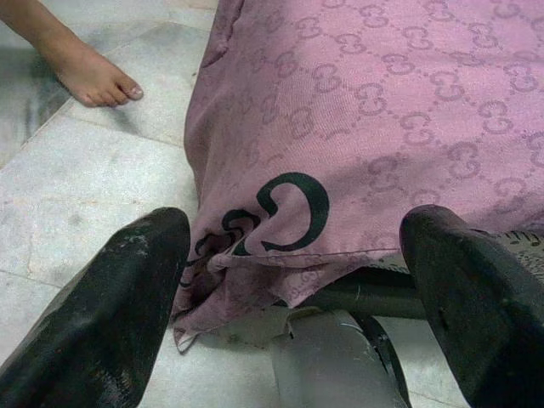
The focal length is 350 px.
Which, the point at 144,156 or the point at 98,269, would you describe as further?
the point at 144,156

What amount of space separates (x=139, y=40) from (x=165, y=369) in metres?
0.677

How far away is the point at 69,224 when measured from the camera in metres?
0.583

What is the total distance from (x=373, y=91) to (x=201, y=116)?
0.604 feet

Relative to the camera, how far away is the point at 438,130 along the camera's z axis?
0.466ft

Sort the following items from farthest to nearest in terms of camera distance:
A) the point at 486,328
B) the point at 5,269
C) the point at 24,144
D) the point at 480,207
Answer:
1. the point at 24,144
2. the point at 5,269
3. the point at 480,207
4. the point at 486,328

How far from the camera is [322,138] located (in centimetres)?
14.8

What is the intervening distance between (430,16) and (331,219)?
115mm

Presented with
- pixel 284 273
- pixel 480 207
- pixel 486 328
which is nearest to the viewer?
pixel 486 328

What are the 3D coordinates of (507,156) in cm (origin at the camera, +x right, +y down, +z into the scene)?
(9.6, -2.0, 14.1)

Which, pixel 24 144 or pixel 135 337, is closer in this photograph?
pixel 135 337

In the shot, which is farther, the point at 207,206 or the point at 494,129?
the point at 207,206

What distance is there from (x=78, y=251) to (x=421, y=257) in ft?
1.968

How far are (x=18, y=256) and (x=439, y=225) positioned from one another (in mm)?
660

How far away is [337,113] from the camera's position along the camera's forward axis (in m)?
0.147

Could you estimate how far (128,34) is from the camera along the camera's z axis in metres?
0.769

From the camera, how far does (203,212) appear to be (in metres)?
0.229

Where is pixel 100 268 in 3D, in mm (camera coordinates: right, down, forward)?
(-32, 12, 62)

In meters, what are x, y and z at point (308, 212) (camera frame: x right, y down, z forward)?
(0.015, 0.004, 0.156)

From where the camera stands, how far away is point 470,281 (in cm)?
6.6

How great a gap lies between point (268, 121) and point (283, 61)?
0.031 m

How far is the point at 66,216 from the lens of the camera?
1.930 feet

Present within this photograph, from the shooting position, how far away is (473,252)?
0.222 ft
